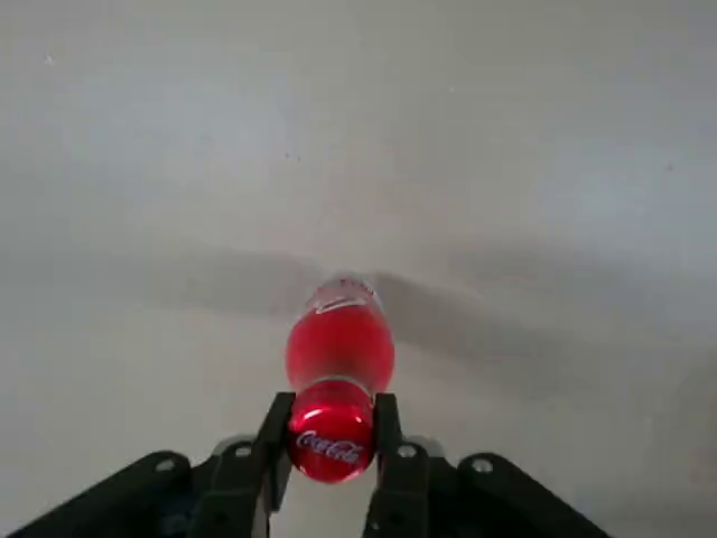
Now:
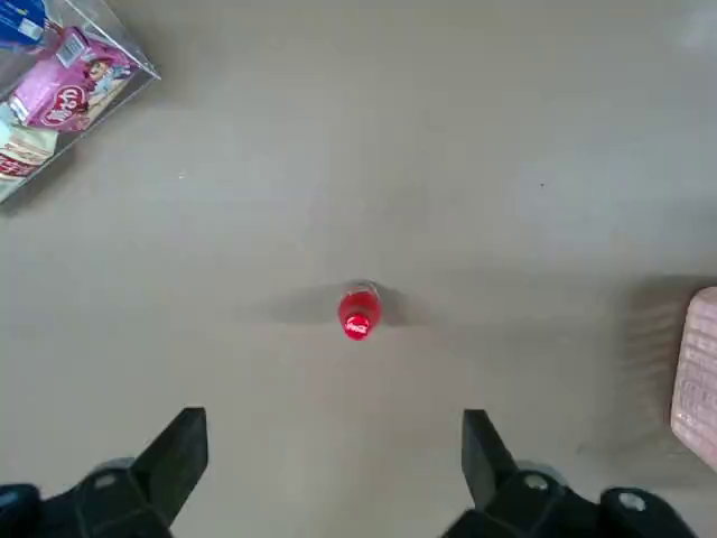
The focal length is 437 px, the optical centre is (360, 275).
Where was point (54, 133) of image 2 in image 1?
out of view
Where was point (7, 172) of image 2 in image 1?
out of view
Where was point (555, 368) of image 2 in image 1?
[627, 466]
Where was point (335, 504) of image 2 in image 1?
out of view
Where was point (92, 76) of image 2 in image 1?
out of view
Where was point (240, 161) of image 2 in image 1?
[152, 40]
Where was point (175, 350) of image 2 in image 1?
[19, 346]
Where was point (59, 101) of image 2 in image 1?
out of view
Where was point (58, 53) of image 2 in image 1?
out of view
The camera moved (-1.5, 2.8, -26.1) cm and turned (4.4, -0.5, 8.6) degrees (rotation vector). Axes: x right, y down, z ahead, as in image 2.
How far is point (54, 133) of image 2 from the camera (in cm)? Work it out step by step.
Match in image 1: out of view, so can't triangulate
Estimated depth ≈ 57.1 cm
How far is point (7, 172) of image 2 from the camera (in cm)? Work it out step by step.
Match in image 1: out of view, so can't triangulate
Estimated depth ≈ 55.4 cm
